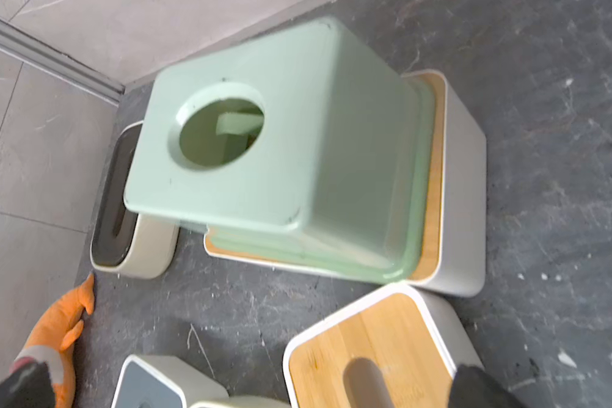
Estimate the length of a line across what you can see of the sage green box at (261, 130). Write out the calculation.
Physical size ≈ 19.9 cm
Edge pixels: (148, 105), (427, 167)
Apparent size = √((427 − 148)² + (167 − 105)²) = 286 px
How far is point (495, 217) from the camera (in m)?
0.31
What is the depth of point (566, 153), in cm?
28.8
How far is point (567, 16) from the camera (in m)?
0.31
